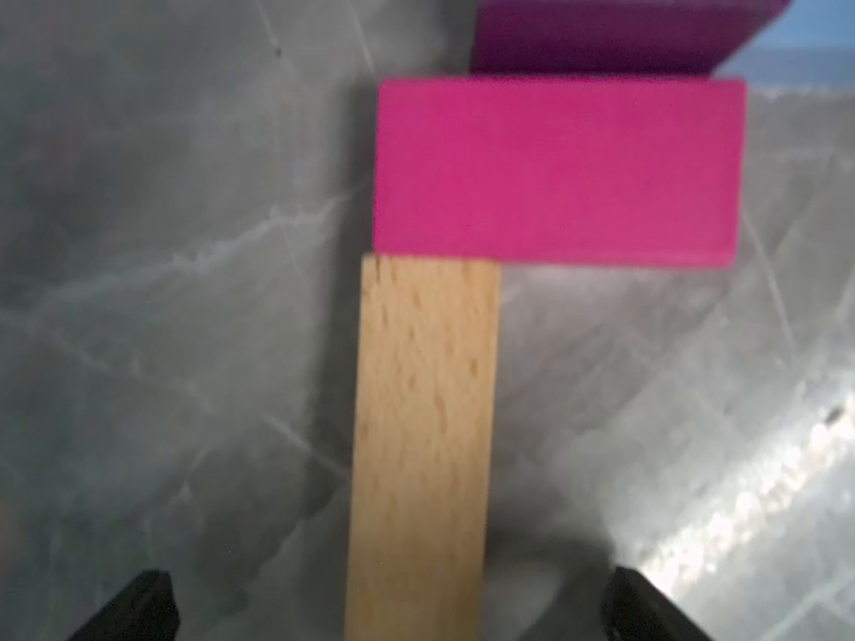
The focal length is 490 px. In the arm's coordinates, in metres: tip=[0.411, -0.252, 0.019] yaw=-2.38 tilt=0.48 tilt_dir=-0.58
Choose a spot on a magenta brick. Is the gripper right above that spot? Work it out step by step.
Magenta brick: at (552, 170)
Going straight down, the gripper lands at: (400, 594)
Gap right in the picture ≈ 0.027 m
Gap up in the picture ≈ 0.073 m
Picture right, in the arm's axes = (cos(yaw), sin(yaw)) = (cos(-2.38), sin(-2.38)) = (-0.724, -0.690)
Picture up, in the arm's axes = (-sin(yaw), cos(yaw)) = (0.690, -0.724)
Move = gap right * picture right + gap up * picture up = 0.027 * (-0.724, -0.690) + 0.073 * (0.690, -0.724) = (0.031, -0.071) m
Goal = tip + move = (0.411, -0.252) + (0.031, -0.071) = (0.442, -0.323) m
Length of the move = sqrt(0.031^2 + (-0.071)^2) = 0.077 m
Lined up (within 0.02 m)? 0.077 >= 0.02, so no
